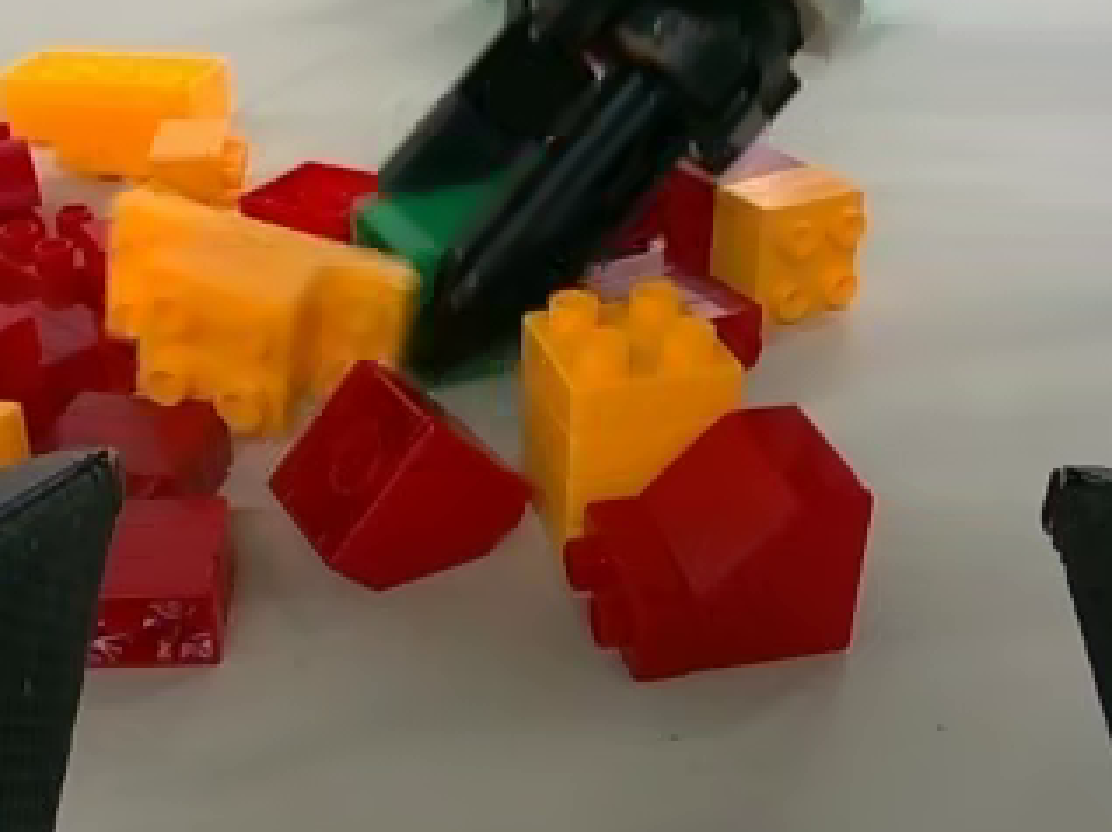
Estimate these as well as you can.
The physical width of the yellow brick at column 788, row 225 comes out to 3.6cm.
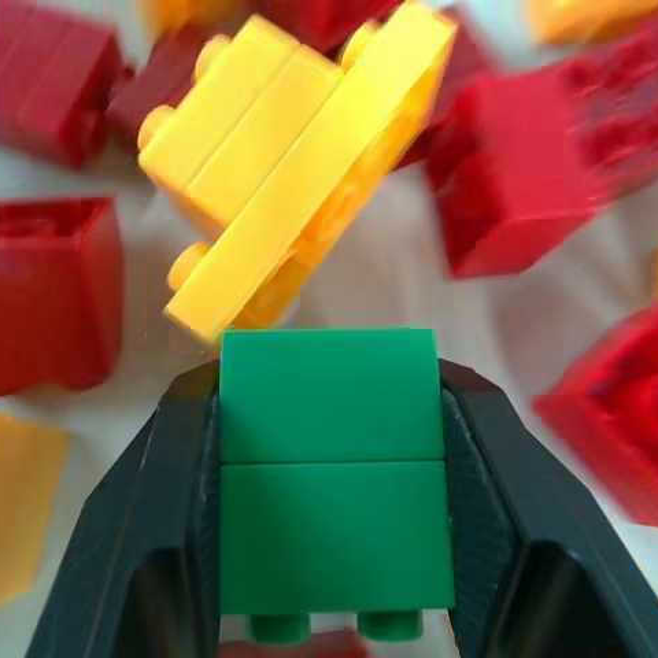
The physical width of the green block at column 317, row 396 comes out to 2.0cm.
